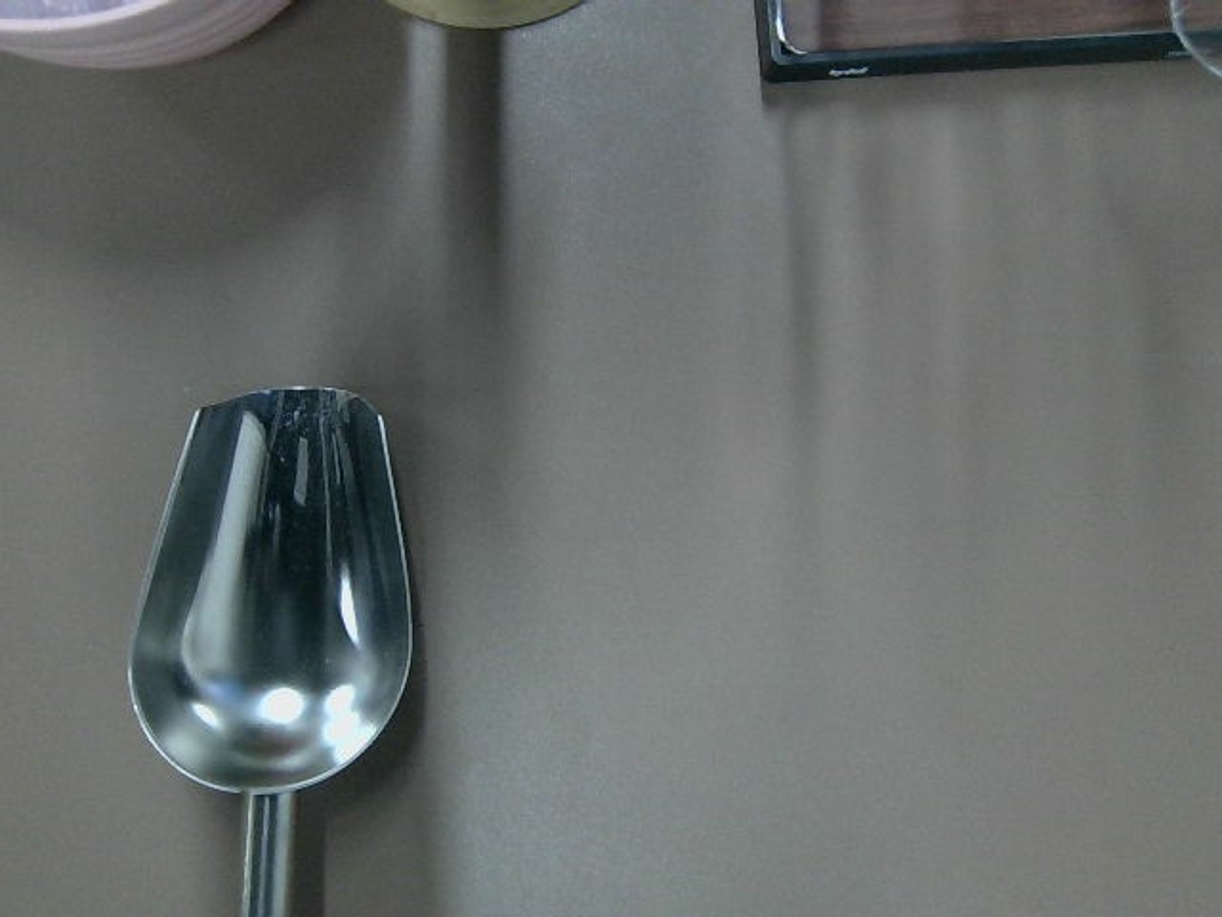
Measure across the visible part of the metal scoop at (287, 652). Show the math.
Physical size ≈ 9.5 cm
Edge pixels: (138, 621), (407, 677)
Size in pixels = √((407 - 138)² + (677 - 621)²) = 275 px
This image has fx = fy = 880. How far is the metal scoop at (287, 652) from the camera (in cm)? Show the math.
Depth = focal length × physical size / size in pixels = 880 × 9.5 / 275 = 30.4 cm
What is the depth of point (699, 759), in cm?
35.6
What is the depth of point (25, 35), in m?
0.259
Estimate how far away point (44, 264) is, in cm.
34.6
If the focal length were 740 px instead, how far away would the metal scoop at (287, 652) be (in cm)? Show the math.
Depth = focal length × physical size / size in pixels = 740 × 9.5 / 275 = 25.6 cm
